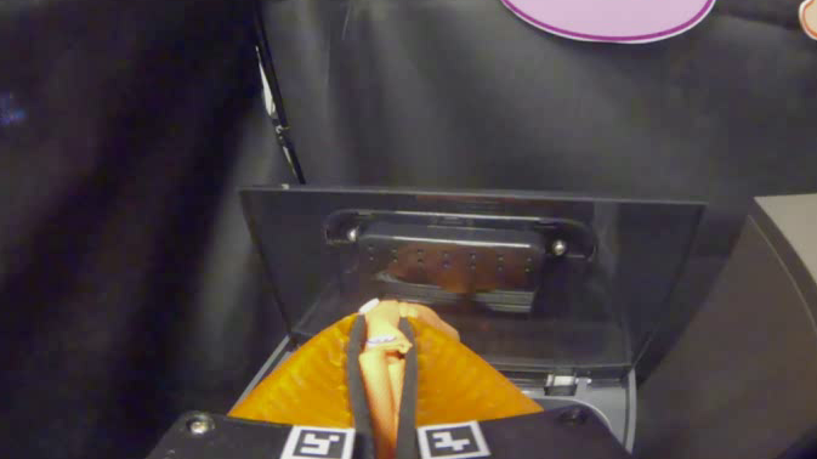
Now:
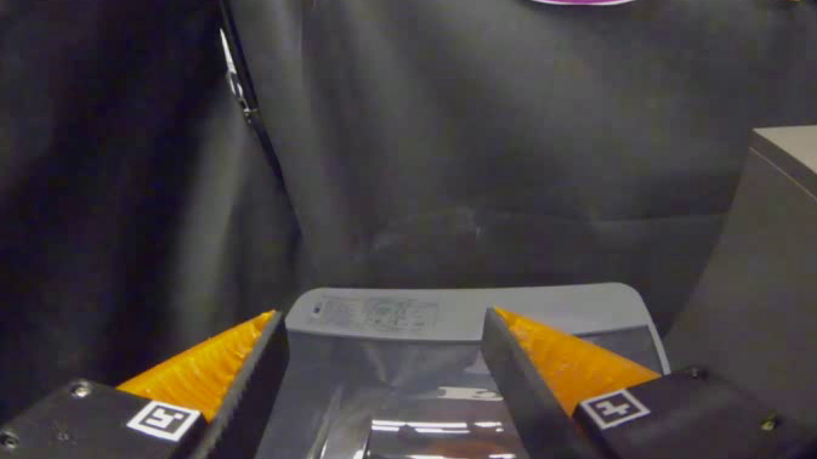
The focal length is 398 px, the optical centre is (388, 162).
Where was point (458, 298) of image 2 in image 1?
hidden
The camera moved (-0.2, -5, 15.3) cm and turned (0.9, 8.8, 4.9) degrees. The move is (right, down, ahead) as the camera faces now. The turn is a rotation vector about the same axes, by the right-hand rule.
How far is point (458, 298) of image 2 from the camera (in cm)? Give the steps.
Same point in image 1: hidden, so can't triangulate
Estimated depth ≈ 37.2 cm
